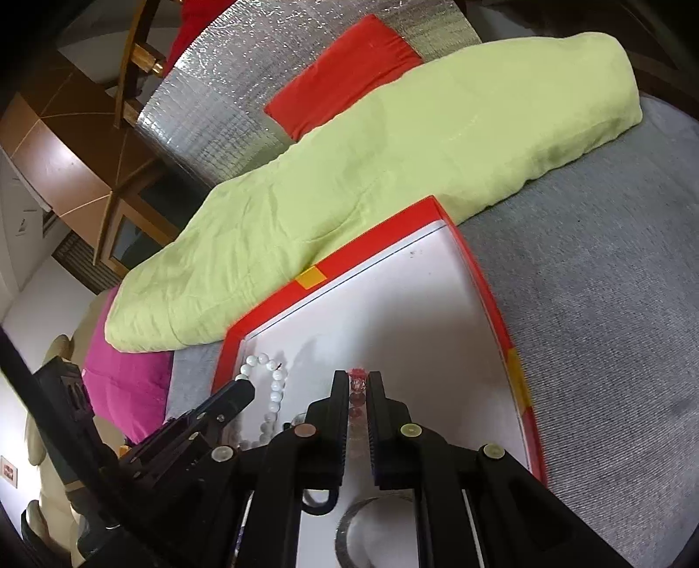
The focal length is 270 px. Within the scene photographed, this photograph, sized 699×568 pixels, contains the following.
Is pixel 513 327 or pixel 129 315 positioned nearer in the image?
pixel 513 327

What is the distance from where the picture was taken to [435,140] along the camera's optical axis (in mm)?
177

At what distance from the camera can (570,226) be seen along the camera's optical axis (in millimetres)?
127

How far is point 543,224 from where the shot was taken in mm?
141

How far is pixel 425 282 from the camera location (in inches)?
6.85

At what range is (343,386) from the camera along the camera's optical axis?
0.11 metres

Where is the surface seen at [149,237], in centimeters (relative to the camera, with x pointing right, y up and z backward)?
(-68.2, 23.6, -67.8)

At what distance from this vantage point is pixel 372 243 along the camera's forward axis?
20.5cm

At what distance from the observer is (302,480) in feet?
0.20

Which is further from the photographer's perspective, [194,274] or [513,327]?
[194,274]

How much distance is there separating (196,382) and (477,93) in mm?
484

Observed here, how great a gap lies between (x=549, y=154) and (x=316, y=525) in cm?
30.0

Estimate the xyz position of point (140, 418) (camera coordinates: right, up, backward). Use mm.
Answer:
(-414, -214, -364)

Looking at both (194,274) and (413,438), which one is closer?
(413,438)

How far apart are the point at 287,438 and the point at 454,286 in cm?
13.0

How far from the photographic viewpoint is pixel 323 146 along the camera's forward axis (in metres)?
0.24

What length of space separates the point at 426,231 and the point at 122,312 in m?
0.49
